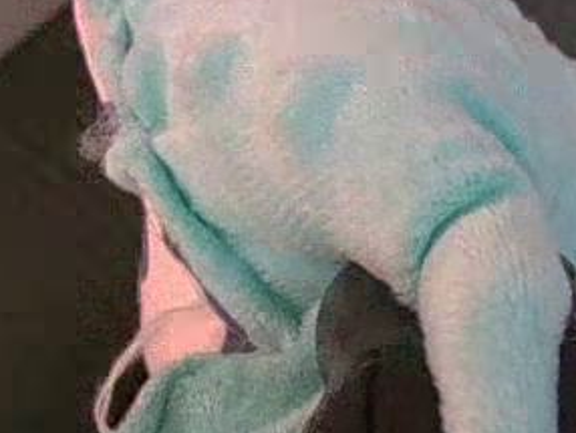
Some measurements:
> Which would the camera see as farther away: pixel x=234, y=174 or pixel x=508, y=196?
pixel x=234, y=174
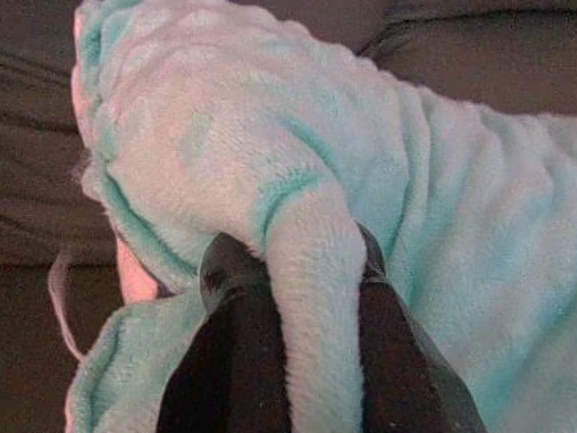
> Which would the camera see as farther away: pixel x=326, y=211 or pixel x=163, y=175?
pixel x=163, y=175
